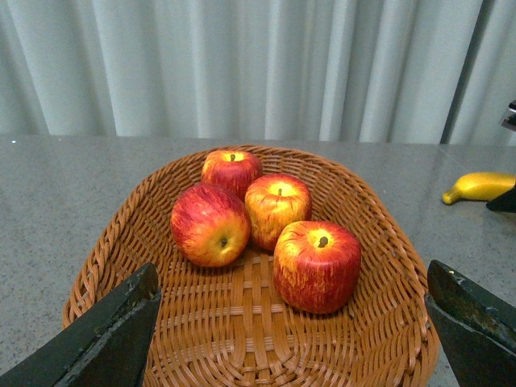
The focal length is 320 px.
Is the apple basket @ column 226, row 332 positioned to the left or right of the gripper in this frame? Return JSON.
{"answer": "left"}
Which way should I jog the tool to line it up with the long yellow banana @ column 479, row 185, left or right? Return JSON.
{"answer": "right"}
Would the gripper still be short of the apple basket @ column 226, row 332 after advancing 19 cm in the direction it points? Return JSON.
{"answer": false}
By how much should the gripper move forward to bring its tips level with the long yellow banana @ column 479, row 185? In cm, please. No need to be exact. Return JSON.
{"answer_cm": 30}
